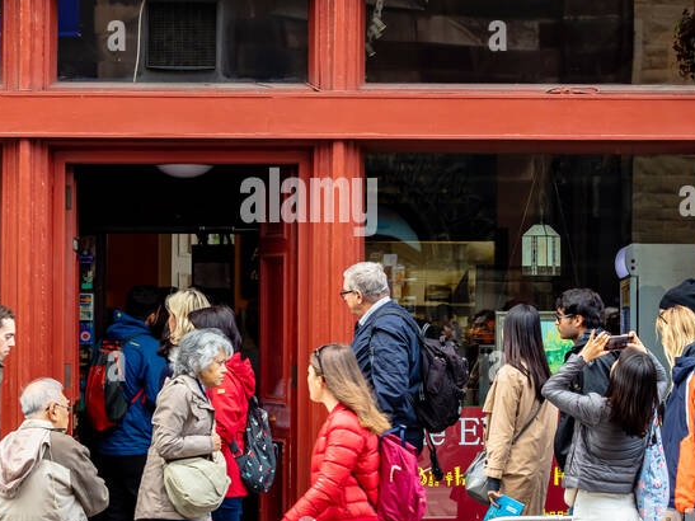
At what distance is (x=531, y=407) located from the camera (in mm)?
10432

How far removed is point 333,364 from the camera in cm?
810

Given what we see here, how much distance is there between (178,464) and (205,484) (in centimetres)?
18

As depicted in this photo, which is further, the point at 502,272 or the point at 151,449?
the point at 502,272

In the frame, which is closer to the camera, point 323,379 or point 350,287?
point 323,379

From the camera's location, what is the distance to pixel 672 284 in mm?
11918

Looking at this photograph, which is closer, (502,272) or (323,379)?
(323,379)

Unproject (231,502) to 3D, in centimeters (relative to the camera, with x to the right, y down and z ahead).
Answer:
(-67, 140, 1028)

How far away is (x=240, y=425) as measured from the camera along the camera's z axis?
10.2 metres

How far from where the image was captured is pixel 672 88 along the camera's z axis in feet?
38.2

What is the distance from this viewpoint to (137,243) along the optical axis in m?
11.9

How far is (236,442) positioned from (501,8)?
11.5 feet

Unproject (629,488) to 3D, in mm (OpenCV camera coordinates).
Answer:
(1400, 1133, 8844)

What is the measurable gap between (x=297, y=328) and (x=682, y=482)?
9.59ft

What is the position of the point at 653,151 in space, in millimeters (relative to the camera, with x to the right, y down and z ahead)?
(2010, -713, 11704)

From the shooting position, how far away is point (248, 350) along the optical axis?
39.6 ft

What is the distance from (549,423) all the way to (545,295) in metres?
1.53

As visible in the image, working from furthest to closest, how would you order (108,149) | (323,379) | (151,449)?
1. (108,149)
2. (151,449)
3. (323,379)

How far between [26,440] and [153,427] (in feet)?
5.20

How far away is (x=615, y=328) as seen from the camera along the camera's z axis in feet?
38.8

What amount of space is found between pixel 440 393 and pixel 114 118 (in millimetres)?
2775

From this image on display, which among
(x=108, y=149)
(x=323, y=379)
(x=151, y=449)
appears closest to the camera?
(x=323, y=379)

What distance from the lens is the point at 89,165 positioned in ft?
38.3
